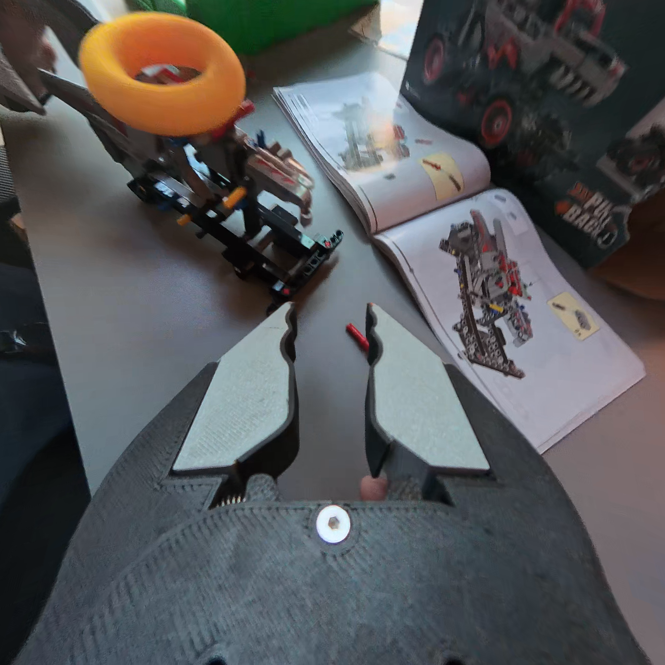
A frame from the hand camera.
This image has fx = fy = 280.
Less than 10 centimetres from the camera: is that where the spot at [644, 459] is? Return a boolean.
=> False
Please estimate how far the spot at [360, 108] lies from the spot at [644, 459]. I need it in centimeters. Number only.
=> 37.3
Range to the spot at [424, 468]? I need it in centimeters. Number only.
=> 6.3
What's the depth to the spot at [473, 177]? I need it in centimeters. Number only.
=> 24.3
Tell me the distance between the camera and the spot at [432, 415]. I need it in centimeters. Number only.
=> 7.6
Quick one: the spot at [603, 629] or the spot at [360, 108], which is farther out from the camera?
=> spot at [360, 108]
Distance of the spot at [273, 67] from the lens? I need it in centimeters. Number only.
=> 30.2
